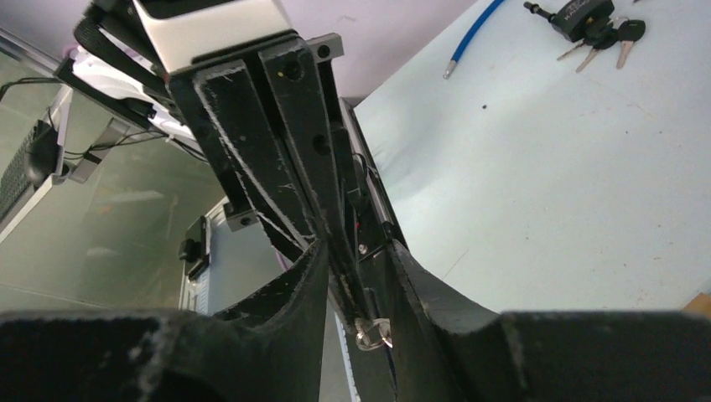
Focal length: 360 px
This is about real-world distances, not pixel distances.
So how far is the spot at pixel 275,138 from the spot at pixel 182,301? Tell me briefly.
It's about 84.8 centimeters.
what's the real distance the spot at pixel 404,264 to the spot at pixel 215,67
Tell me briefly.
They're about 10.6 centimeters apart.
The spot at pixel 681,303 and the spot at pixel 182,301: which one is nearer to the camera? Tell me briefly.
Closer: the spot at pixel 681,303
